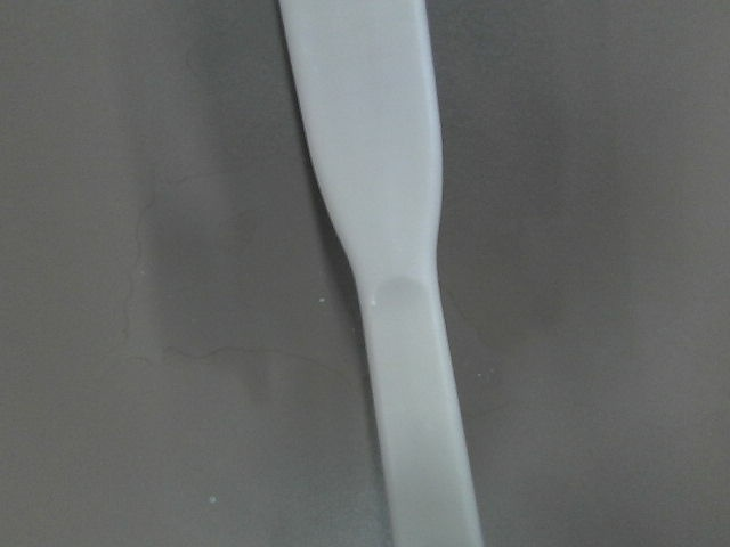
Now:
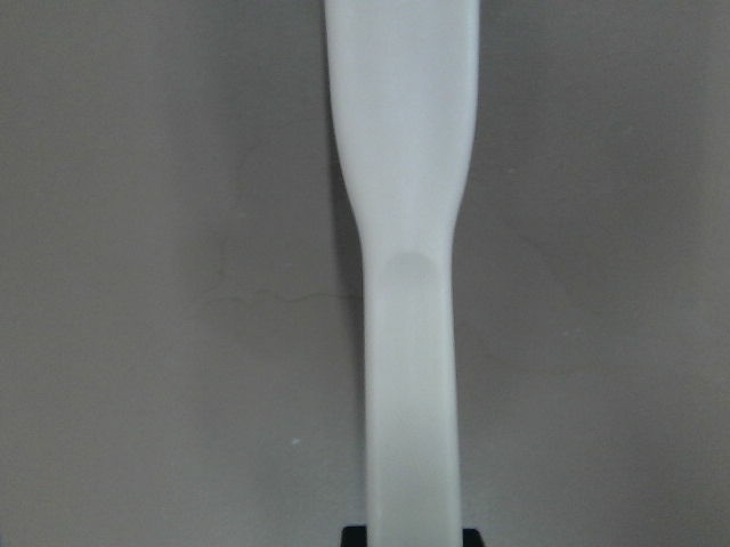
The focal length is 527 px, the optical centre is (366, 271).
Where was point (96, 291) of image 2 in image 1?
[2, 356]
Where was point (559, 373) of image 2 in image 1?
[477, 414]
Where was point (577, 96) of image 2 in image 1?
[470, 137]
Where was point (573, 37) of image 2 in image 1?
[460, 79]
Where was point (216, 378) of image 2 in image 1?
[129, 439]
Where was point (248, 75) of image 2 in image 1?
[138, 134]
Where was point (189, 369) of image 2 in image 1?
[102, 431]
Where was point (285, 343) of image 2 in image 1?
[197, 399]
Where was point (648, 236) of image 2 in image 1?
[554, 272]
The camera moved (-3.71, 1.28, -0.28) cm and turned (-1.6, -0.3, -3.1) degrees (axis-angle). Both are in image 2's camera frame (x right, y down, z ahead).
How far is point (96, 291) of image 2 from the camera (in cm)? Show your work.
Same point in image 1: (2, 356)
Lens distortion: small
Corrected for the turn = (2, 356) rotated by (1.6, 0.3, 3.1) degrees = (4, 321)
Disparity in x = 4 − 96 = -92 px
Pixels from centre = 4 − 366 = -362 px
Depth = (focal length × move right − pixels from centre × move ahead) ÷ disparity = (527 × (-3.71) − (-362) × (-0.28)) ÷ (-92) = (-1955.17 − 101.36) ÷ (-92) = -2056.53 ÷ (-92) = 22.4 cm
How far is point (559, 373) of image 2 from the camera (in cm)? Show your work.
Same point in image 1: (477, 414)
Lens distortion: small
Corrected for the turn = (477, 414) rotated by (1.6, 0.3, 3.1) degrees = (472, 404)
Disparity in x = 472 − 559 = -87 px
Pixels from centre = 472 − 366 = 106 px
Depth = (focal length × move right − pixels from centre × move ahead) ÷ disparity = (527 × (-3.71) − 106 × (-0.28)) ÷ (-87) = (-1955.17 − (-29.68)) ÷ (-87) = -1925.49 ÷ (-87) = 22.1 cm
